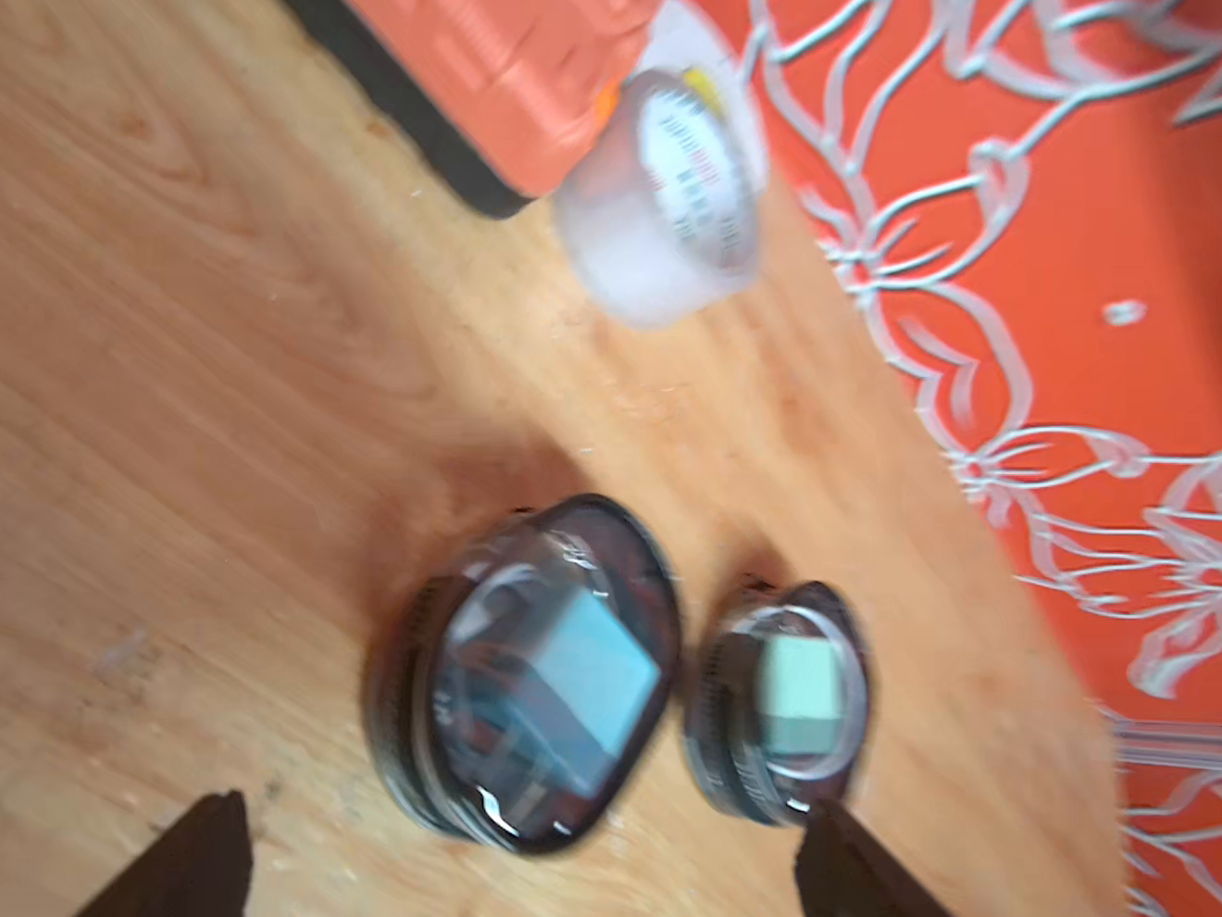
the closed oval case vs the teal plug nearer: The closed oval case.
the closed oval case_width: 3.3 inches.
